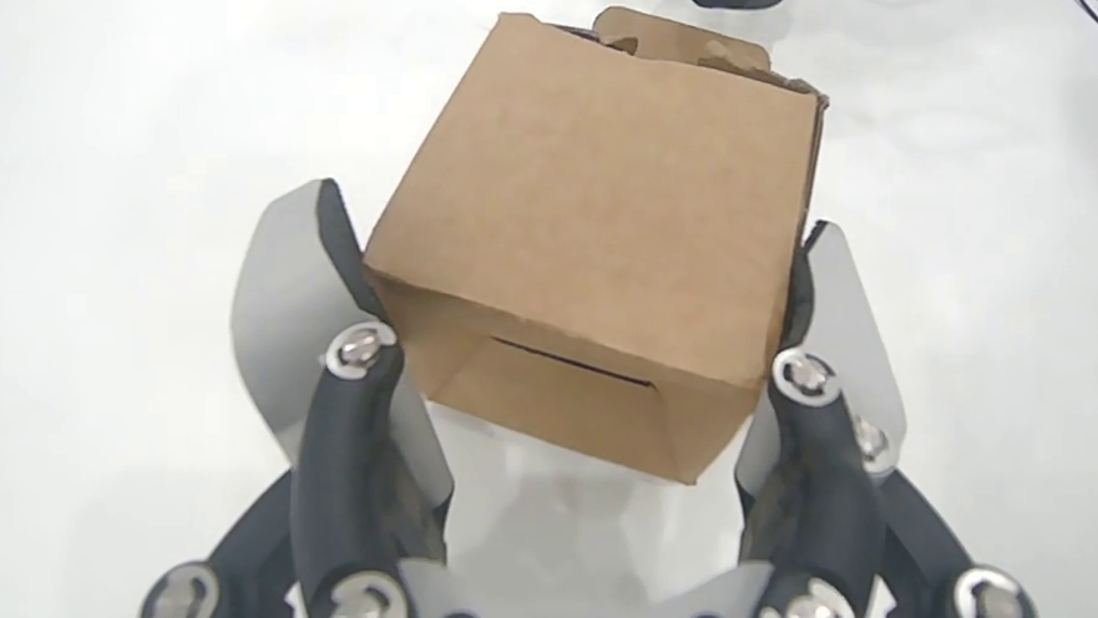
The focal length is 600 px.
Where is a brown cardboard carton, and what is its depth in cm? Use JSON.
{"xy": [596, 257], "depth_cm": 11.5}
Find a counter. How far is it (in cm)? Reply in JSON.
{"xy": [75, 52], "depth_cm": 25.0}
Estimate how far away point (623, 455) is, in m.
0.151
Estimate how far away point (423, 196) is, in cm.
12.0
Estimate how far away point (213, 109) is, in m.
0.237
